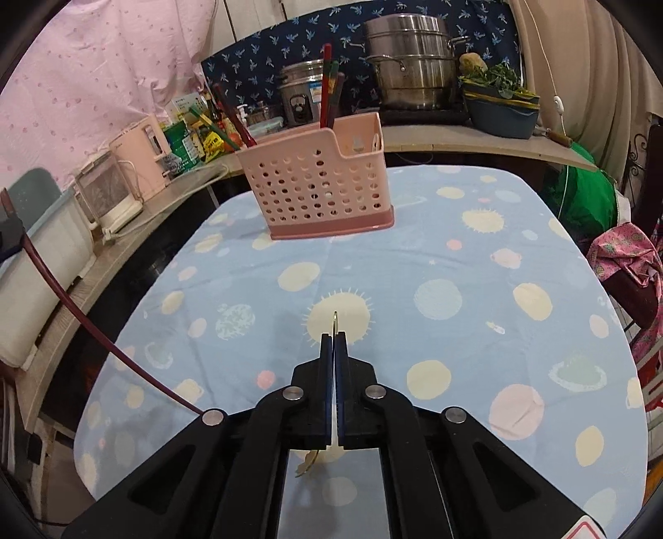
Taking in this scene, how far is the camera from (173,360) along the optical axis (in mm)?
251

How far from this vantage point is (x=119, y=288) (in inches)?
21.05

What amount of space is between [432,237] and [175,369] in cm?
34.6

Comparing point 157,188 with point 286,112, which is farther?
point 286,112

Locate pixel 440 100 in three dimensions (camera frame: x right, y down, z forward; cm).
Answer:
(32.0, -53.0, 58.2)

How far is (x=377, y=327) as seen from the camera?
0.749 feet

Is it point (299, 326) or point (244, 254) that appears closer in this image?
point (299, 326)

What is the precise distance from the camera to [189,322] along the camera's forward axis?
292 mm

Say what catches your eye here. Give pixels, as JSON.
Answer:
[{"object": "thin gold-coloured utensil", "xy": [335, 321]}]

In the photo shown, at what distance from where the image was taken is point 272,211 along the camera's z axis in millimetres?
351

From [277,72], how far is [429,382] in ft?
4.19

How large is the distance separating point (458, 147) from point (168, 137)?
873 millimetres

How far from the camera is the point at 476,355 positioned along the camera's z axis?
0.18 meters

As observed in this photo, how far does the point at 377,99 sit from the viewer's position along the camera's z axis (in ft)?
3.06

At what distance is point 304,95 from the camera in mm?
696

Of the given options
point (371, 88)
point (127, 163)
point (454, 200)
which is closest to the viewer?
point (454, 200)

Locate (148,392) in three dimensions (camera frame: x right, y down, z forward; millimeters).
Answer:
(-217, 133, 221)

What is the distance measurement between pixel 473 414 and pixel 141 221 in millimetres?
686
